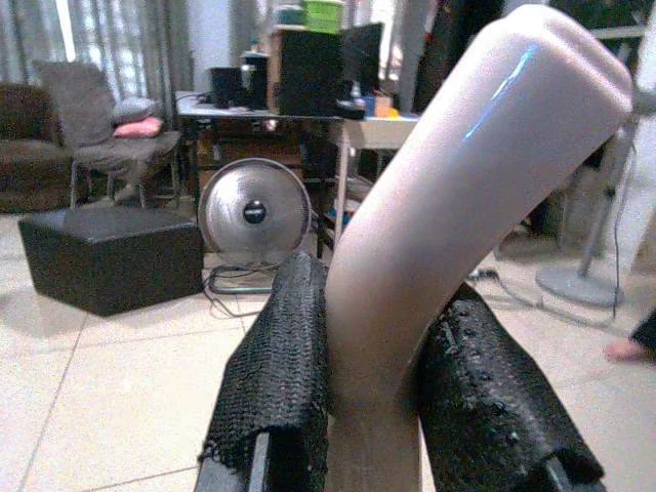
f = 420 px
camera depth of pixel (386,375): 3 in
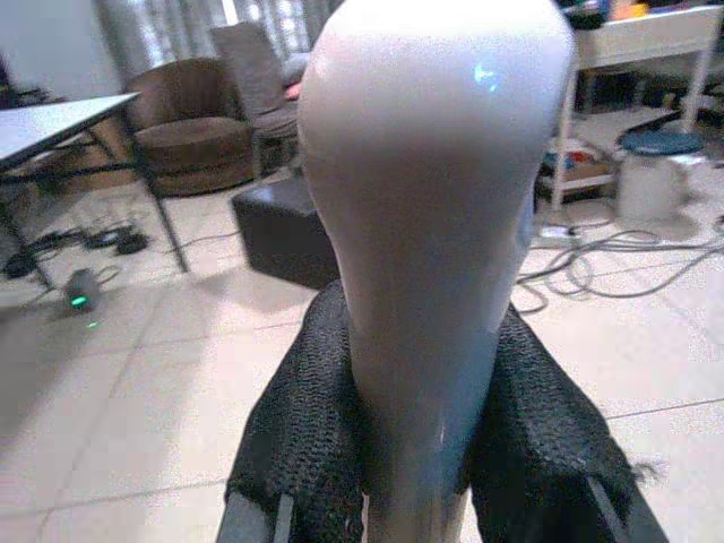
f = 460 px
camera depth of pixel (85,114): 48 in
